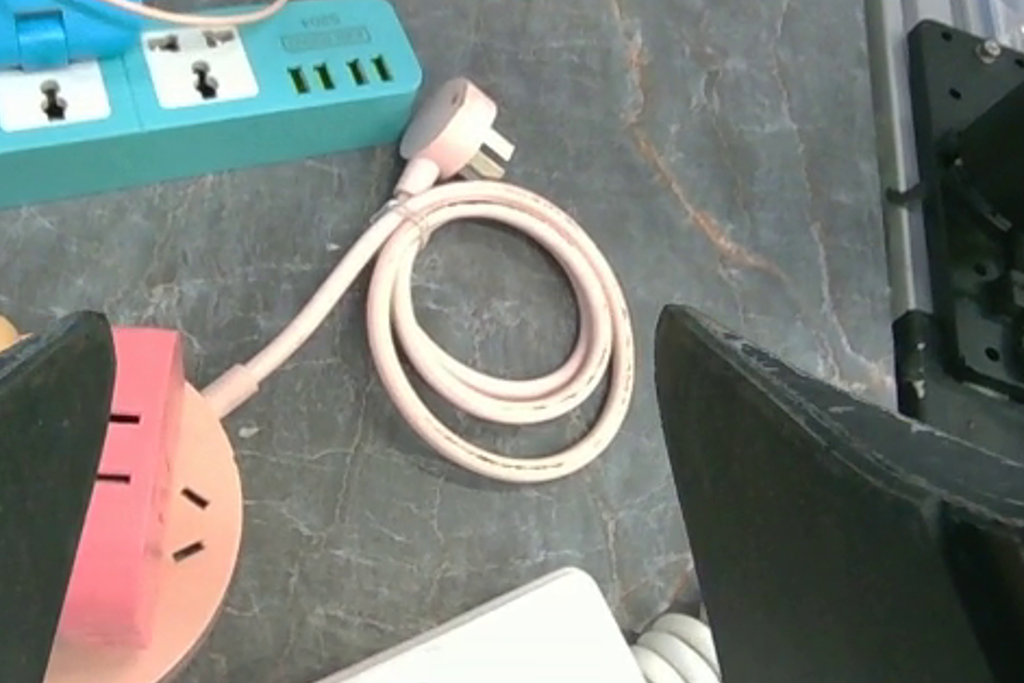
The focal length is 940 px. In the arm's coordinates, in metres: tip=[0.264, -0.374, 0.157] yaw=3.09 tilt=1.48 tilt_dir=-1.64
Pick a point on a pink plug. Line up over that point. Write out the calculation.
Pink plug: pixel (111, 592)
Where the gripper would land: (291, 564)
Gap right in the picture ≈ -0.042 m
Gap up in the picture ≈ -0.026 m
Picture right, in the arm's axes = (cos(yaw), sin(yaw)) = (cos(3.09), sin(3.09)) = (-0.999, 0.052)
Picture up, in the arm's axes = (-sin(yaw), cos(yaw)) = (-0.052, -0.999)
Move = gap right × picture right + gap up × picture up = -0.042 × (-0.999, 0.052) + (-0.026) × (-0.052, -0.999) = (0.043, 0.024) m
New position = tip + move = (0.264, -0.374) + (0.043, 0.024) = (0.307, -0.350) m
Distance to move = √(0.043² + 0.024²) = 0.049 m
Lined up before moving (within 0.02 m)? 0.049 ≥ 0.02, so no
